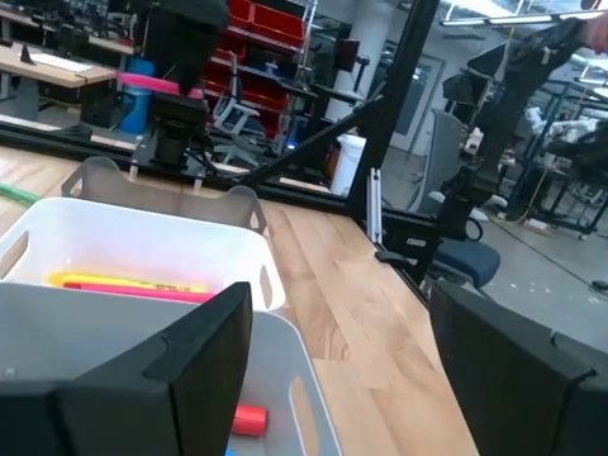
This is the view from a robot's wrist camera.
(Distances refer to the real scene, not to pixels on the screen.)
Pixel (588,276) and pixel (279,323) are 178.8 inches apart.
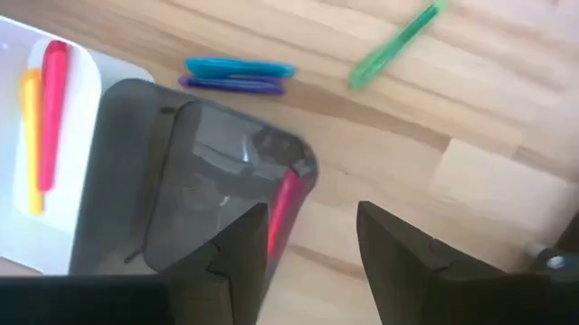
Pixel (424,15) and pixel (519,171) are 5.9 inches apart.
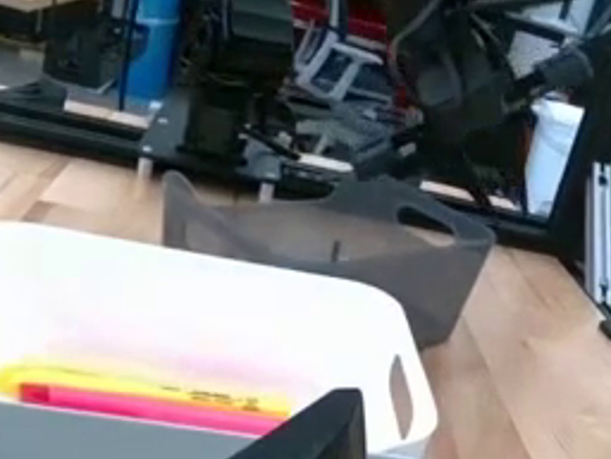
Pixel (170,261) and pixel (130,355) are 2.2 inches apart.
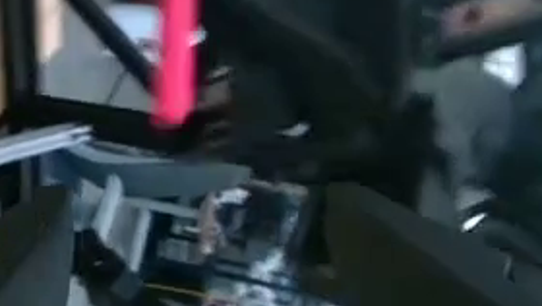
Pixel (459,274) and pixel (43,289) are 2.0 inches apart.
